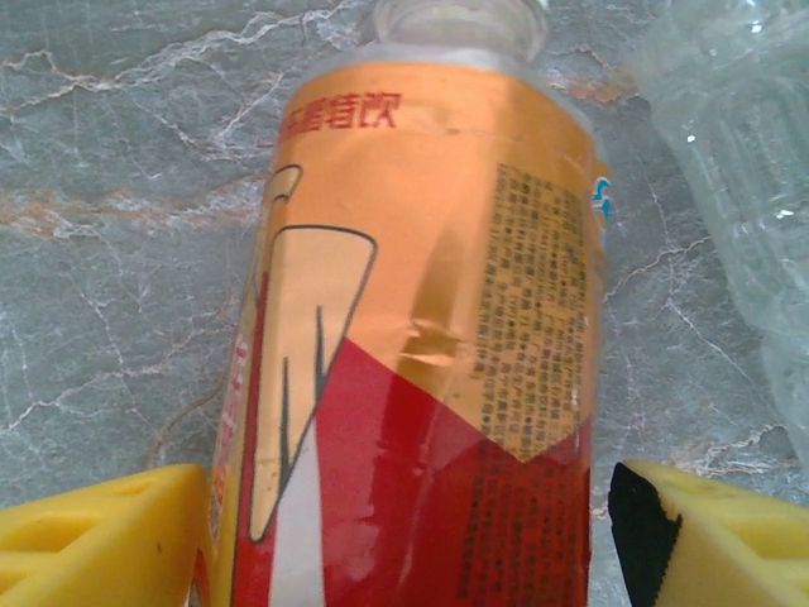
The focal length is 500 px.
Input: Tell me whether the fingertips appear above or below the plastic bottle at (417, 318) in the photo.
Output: below
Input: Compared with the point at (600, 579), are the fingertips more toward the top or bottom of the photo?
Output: top
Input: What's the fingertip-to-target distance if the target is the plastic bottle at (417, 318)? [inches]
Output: 2 inches
